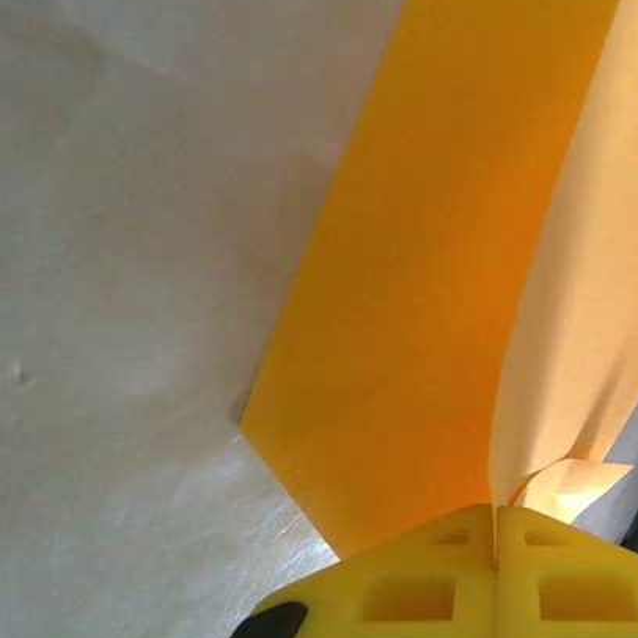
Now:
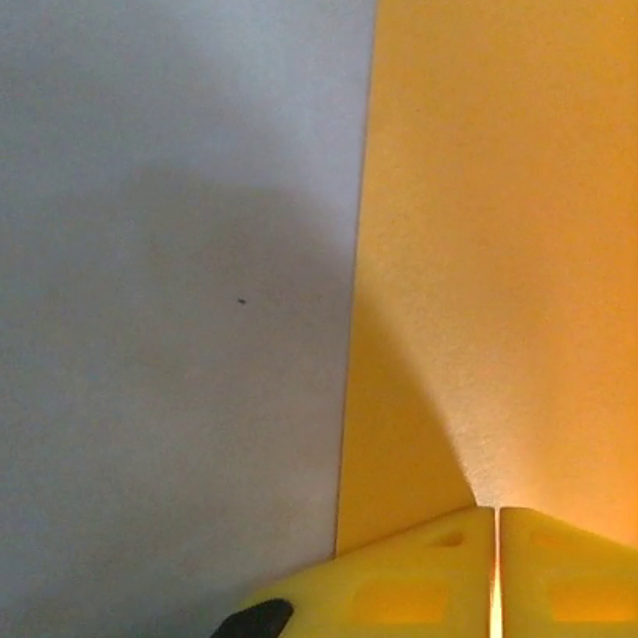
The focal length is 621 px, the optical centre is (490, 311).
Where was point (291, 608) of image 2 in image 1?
on the gripper
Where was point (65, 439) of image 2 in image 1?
[197, 302]
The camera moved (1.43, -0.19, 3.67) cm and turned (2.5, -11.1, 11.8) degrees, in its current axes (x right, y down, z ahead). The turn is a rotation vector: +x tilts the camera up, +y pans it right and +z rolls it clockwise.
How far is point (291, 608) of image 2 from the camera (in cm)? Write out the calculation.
Match in image 1: it moves with the camera, so can't triangulate
Depth by eye ≈ 6.3 cm
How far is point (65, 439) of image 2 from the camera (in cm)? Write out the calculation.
Match in image 1: (197, 302)
Lens distortion: too large to triangulate
Depth by eye ≈ 5.2 cm
